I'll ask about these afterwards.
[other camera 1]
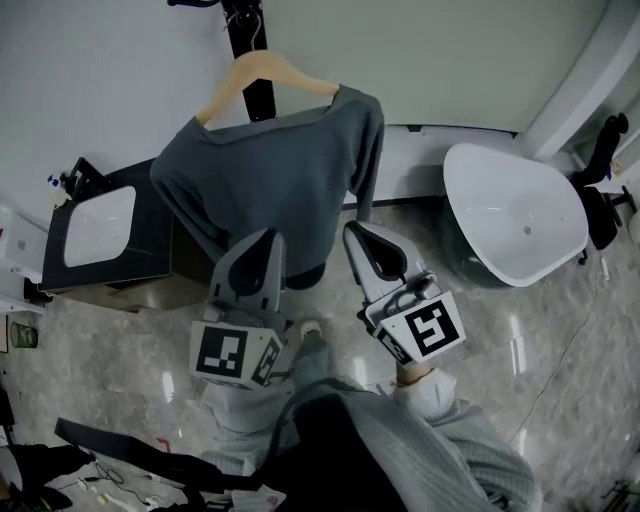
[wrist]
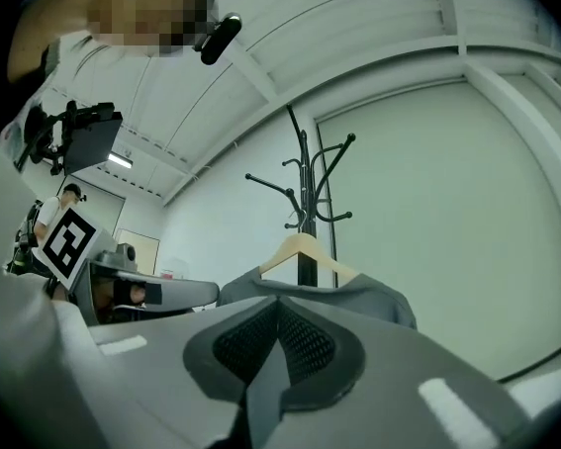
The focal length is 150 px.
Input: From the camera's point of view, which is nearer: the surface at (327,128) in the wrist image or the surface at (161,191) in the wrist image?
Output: surface at (327,128) in the wrist image
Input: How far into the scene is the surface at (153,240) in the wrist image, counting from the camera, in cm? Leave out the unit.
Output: 277
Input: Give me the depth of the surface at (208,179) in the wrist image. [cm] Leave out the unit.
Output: 198
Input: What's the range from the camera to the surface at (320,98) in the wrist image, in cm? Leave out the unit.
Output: 107
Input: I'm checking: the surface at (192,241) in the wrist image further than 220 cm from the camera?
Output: No
